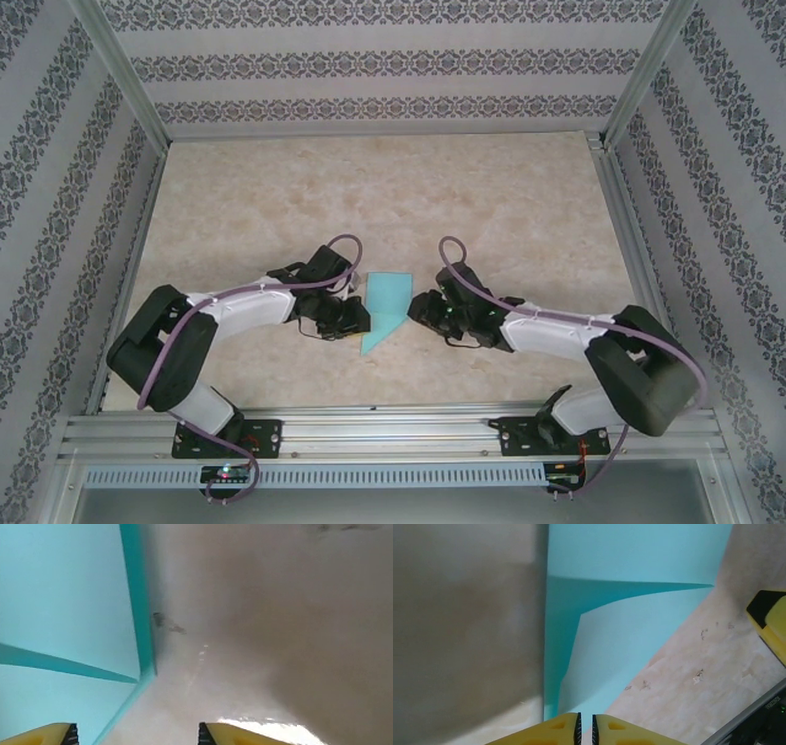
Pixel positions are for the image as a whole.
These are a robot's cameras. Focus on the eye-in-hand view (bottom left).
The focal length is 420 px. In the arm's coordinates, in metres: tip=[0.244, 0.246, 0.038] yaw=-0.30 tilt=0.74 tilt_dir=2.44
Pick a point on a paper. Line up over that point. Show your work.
Paper: at (30, 528)
Spot straight below the gripper: (206, 697)
Gap right in the picture ≈ -0.071 m
Gap up in the picture ≈ 0.045 m
Picture right, in the arm's axes = (cos(yaw), sin(yaw)) = (cos(-0.30), sin(-0.30)) = (0.955, -0.296)
Picture up, in the arm's axes = (-sin(yaw), cos(yaw)) = (0.296, 0.955)
Move = gap right · picture right + gap up · picture up = -0.071 · (0.955, -0.296) + 0.045 · (0.296, 0.955) = (-0.054, 0.064) m
Target = tip + move = (0.244, 0.246) + (-0.054, 0.064) = (0.190, 0.310) m
Length of the move = √((-0.054)² + 0.064²) = 0.084 m
Lined up before moving (within 0.02 m)? 0.084 ≥ 0.02, so no
